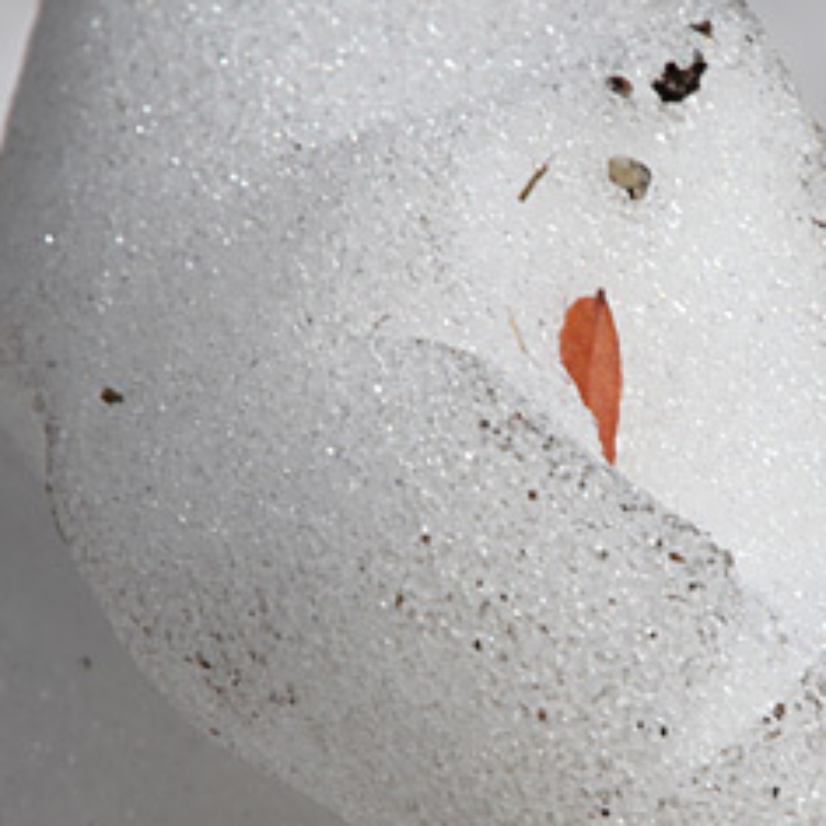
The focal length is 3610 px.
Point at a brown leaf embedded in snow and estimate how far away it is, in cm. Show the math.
Pixel: (596, 365)
Opposite edges: (586, 295), (610, 463)
Size in pixels = √((610 - 586)² + (463 - 295)²) = 170 px
Real size ≈ 1.4 cm
Depth = focal length × real size / size in pixels = 3610 × 1.4 / 170 = 29.7 cm
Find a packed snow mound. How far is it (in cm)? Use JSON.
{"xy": [467, 498], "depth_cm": 27.7}
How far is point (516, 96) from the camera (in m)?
0.30
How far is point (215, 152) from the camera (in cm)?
29.8
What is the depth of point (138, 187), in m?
0.30
